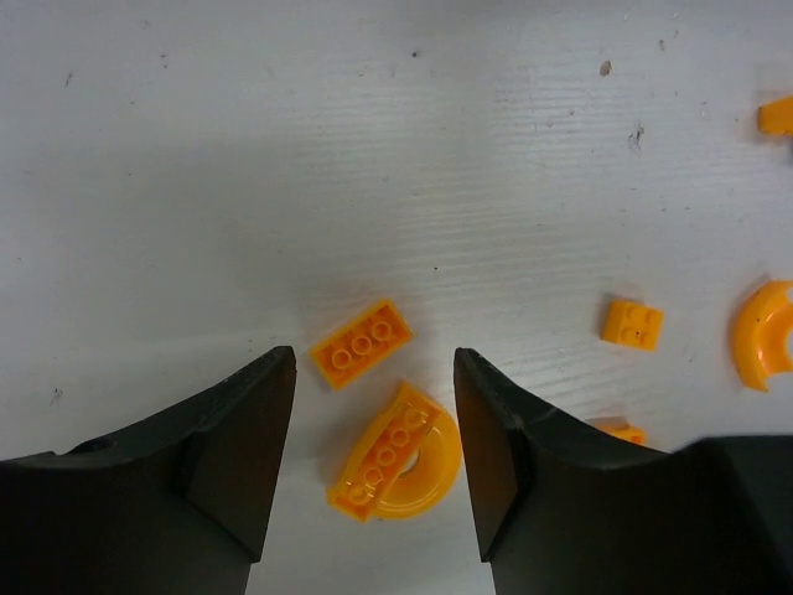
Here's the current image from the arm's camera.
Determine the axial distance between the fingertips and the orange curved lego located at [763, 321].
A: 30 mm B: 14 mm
A

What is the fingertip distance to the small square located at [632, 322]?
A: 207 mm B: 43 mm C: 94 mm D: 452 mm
C

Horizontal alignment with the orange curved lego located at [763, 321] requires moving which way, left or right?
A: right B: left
A

